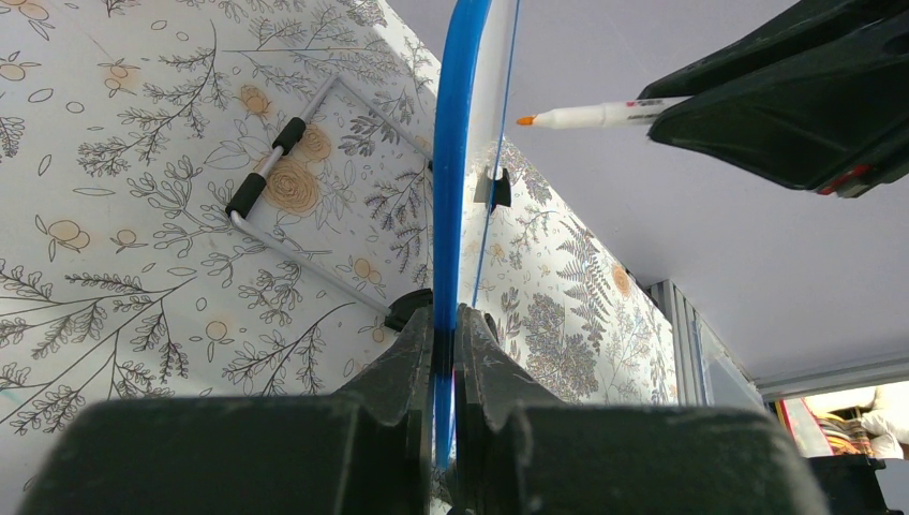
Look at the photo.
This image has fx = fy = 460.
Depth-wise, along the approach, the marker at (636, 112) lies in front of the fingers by 8.2 cm.
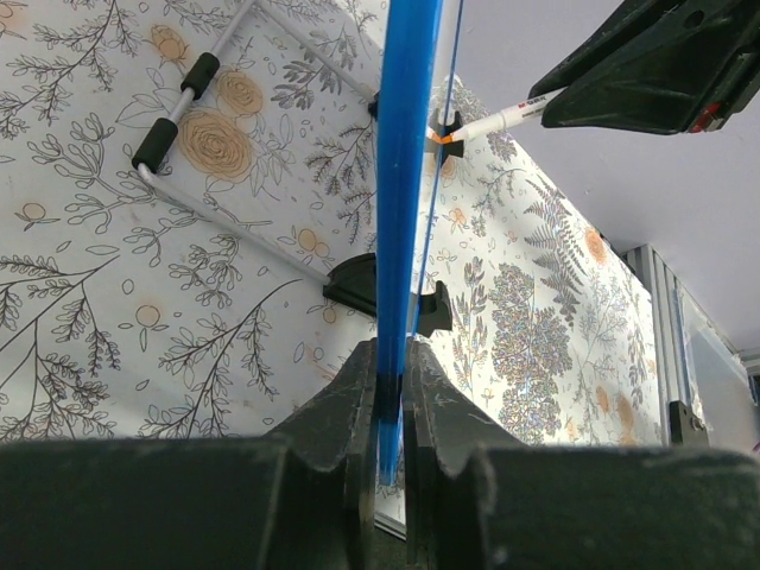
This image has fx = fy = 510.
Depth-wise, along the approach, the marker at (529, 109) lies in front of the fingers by 16.8 cm.
